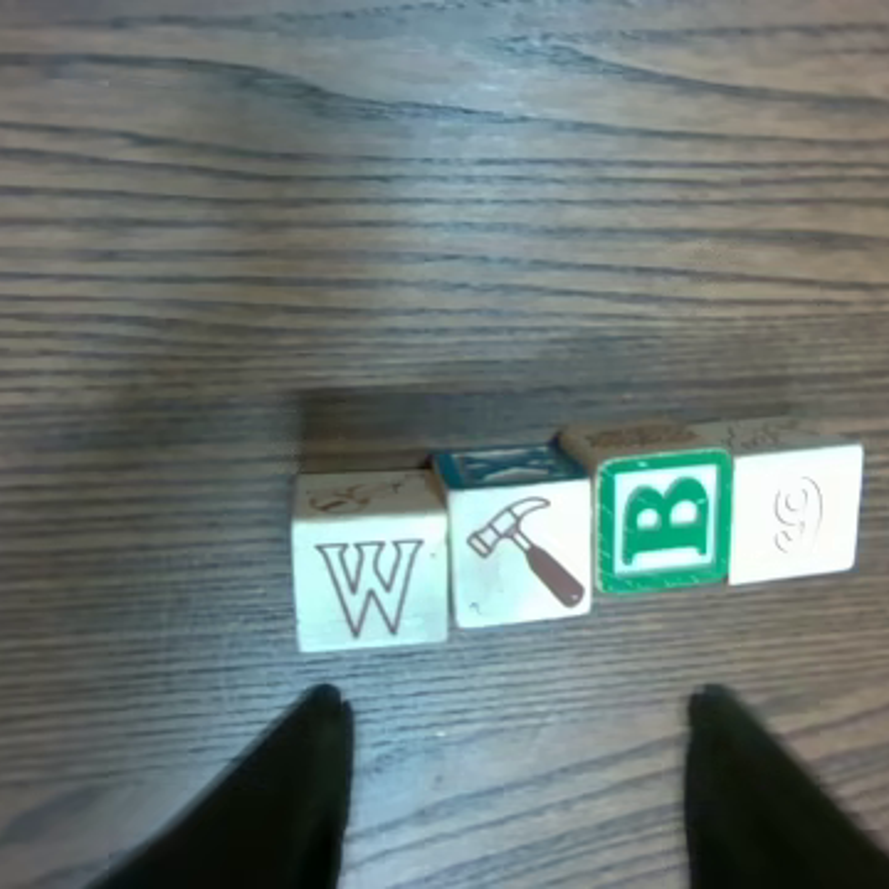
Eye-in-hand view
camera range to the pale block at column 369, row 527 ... 0.155 m.
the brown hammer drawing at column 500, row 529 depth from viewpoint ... 0.160 m.
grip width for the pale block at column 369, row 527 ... 0.029 m.
